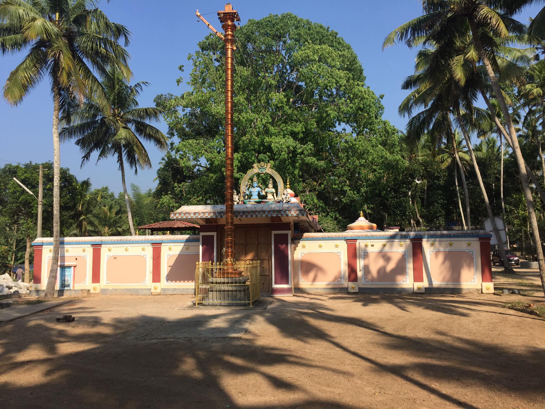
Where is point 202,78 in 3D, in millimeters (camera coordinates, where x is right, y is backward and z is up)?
(-4169, -24531, 7475)

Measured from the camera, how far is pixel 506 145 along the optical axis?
36531 mm

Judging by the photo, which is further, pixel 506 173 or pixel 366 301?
pixel 506 173

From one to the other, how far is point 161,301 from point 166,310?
2250mm

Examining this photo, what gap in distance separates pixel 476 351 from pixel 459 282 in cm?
839

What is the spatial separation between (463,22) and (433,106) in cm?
800

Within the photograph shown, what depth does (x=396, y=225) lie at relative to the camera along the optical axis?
3092cm

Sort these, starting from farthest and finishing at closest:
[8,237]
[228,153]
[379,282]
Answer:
1. [8,237]
2. [379,282]
3. [228,153]

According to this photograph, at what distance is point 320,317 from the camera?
35.2 feet

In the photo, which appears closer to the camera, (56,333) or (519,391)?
(519,391)

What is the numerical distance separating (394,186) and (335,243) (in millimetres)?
16829

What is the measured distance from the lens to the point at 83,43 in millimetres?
16500

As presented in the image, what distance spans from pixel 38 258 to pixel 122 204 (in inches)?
1512

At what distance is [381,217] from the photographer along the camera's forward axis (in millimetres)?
32031

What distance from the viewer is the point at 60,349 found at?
7930 millimetres

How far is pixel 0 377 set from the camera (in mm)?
6398

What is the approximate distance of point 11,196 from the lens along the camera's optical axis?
29359 millimetres

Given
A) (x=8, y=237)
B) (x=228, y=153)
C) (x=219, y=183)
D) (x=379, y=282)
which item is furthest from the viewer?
(x=8, y=237)

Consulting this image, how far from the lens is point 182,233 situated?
35219 millimetres

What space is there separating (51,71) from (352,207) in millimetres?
16831

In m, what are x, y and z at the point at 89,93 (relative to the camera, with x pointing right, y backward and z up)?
(-7.57, -17.03, 4.59)

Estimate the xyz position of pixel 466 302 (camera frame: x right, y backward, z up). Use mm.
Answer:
(6018, -12773, -3019)

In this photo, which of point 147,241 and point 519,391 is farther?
point 147,241
